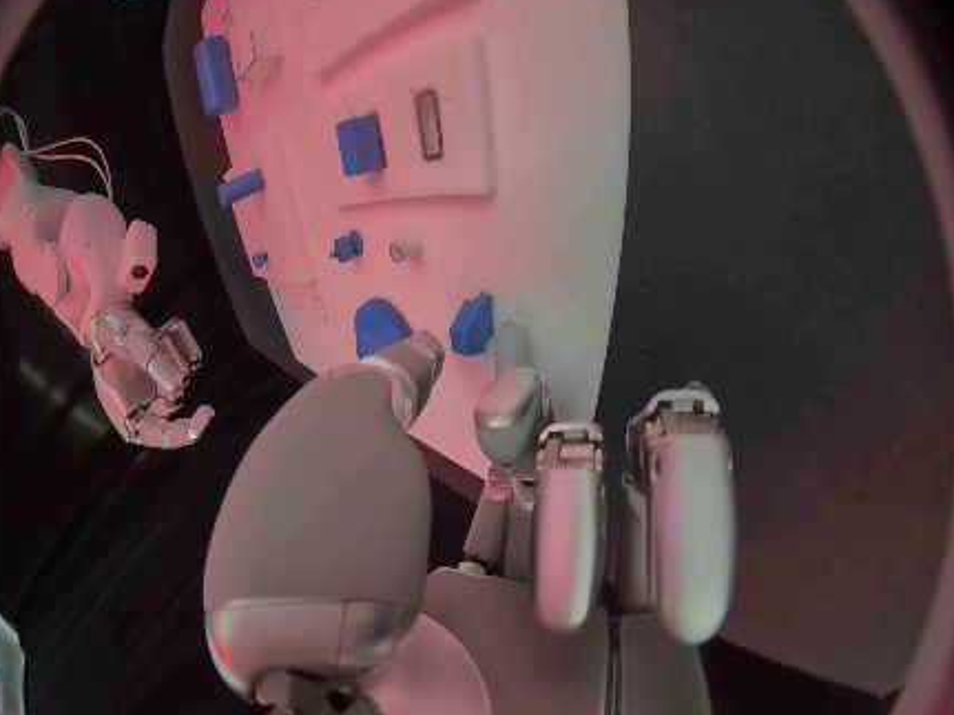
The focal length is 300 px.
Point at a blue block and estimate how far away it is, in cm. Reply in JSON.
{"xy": [357, 138], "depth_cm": 11.6}
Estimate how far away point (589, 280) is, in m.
0.113
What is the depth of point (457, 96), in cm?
9.5
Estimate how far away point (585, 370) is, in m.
0.138
